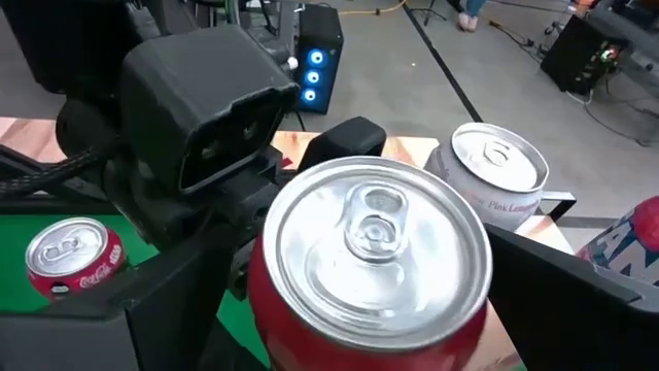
The gripper should point straight at the red strawberry soda can at pixel [623, 250]. How far must it move in each in-plane direction? In meters, please. No need to be exact.
Right 0.16m; down 0.05m.
How much does the wrist need to advance for the fingertips to be even with the red strawberry soda can at pixel [623, 250]? In meters, please. No need to be exact.
0.07m.
Is the red cola can at pixel [372, 263] less than 0.045m away from the gripper tips or not?
Yes.
